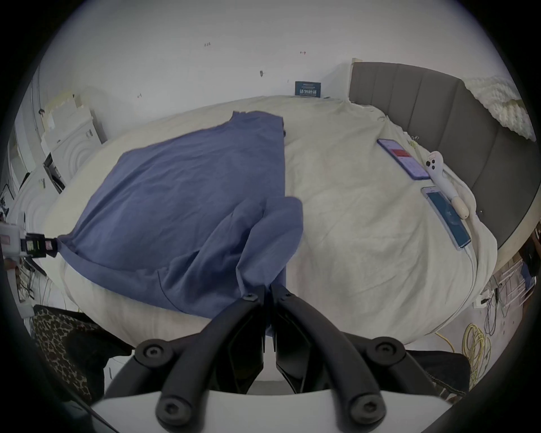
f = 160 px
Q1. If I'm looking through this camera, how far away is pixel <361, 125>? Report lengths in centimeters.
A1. About 41.0 cm.

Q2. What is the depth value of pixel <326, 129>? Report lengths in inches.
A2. About 15.0 in.

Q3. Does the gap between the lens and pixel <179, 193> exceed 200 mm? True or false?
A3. True.

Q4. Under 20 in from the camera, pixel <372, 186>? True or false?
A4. True.

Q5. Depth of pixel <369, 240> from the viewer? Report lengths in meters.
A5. About 0.180 m.

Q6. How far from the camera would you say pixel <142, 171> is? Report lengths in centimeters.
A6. About 31.6 cm.

